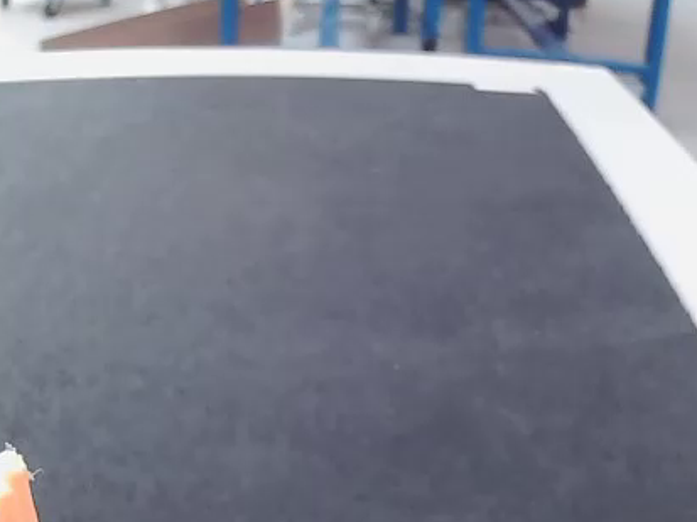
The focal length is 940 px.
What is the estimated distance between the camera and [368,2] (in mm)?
5007

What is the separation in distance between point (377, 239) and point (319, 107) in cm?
29.0

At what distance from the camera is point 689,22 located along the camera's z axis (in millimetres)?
6024

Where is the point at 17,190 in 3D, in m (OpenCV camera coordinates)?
(-0.255, -0.058, 0.675)

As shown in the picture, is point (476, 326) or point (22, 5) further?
point (22, 5)

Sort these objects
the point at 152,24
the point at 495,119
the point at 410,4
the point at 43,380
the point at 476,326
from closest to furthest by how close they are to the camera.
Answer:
1. the point at 43,380
2. the point at 476,326
3. the point at 495,119
4. the point at 152,24
5. the point at 410,4

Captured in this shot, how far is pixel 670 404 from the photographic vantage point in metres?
0.460

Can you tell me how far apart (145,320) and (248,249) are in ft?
0.346

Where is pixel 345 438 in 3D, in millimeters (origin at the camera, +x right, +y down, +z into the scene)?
(-2, 82, 425)

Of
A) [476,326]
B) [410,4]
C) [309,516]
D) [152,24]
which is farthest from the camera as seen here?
[410,4]

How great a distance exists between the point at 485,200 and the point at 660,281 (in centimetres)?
15.7

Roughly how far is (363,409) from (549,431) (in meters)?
0.091

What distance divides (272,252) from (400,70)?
19.38 inches

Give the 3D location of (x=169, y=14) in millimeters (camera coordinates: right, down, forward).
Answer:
(-677, -946, 3350)

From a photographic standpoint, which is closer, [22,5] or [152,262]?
[152,262]

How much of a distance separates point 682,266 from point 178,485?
40.0cm

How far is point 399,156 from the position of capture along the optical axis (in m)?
0.761

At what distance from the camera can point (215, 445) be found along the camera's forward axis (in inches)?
16.37

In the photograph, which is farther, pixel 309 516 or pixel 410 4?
pixel 410 4

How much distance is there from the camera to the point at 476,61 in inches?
42.52

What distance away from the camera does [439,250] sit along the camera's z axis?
609 mm

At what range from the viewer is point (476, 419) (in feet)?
1.453

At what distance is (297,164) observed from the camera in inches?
28.94
